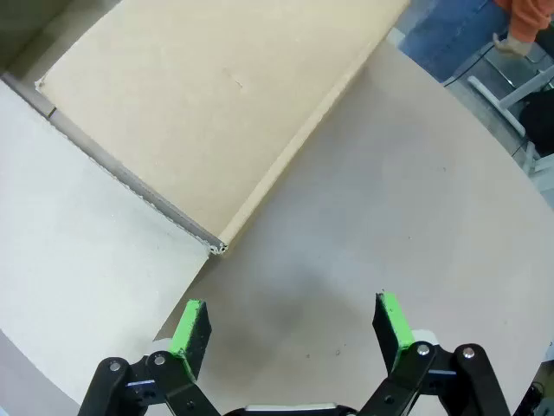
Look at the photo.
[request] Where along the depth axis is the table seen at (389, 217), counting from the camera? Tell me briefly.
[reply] The table seen at (389, 217) sits about 23.4 centimetres away.
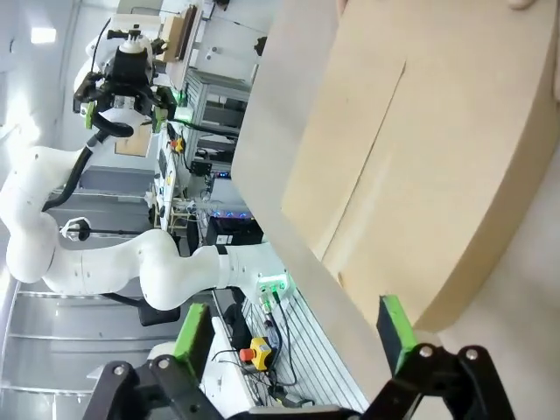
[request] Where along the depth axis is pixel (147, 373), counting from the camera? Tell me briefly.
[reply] Pixel (147, 373) sits about 9.5 centimetres away.
